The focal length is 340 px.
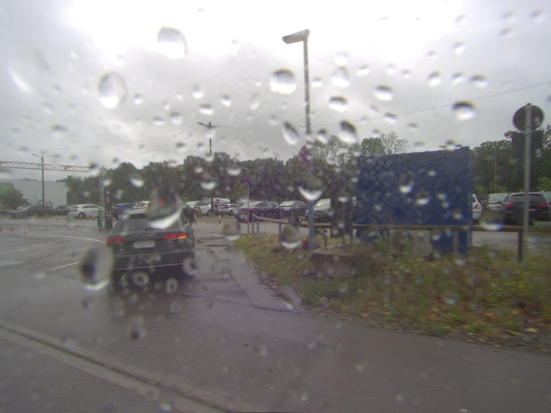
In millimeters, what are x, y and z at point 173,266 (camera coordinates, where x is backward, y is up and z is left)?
(-6275, -1078, 1915)

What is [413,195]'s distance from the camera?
7826 millimetres

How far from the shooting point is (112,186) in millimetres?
19743

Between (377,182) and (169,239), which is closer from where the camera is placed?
(169,239)

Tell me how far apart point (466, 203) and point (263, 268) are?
4473 millimetres

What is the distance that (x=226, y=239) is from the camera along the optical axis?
530 inches

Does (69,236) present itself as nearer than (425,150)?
No

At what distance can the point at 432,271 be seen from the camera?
5.53 m

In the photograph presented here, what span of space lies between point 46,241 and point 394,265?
14.0 meters

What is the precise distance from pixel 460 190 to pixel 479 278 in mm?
2771

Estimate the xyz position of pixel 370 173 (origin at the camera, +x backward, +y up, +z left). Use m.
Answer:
(-8.36, 0.76, -2.31)

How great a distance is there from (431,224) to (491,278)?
9.19 feet

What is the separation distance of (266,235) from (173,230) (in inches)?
259

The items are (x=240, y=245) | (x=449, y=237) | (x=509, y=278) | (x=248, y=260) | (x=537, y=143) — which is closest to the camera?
(x=509, y=278)

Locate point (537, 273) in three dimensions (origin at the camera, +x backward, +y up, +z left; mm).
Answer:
(-5087, -948, -3834)

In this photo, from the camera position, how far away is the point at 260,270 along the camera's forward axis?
738cm

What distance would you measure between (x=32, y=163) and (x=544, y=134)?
63.9 feet

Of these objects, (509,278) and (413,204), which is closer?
(509,278)

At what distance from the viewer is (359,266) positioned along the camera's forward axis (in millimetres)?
5885

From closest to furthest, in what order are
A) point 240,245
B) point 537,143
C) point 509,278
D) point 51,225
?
point 509,278
point 537,143
point 240,245
point 51,225

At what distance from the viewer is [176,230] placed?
6416 millimetres

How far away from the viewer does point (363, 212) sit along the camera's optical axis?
8470 mm

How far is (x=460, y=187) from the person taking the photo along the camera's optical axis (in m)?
7.35
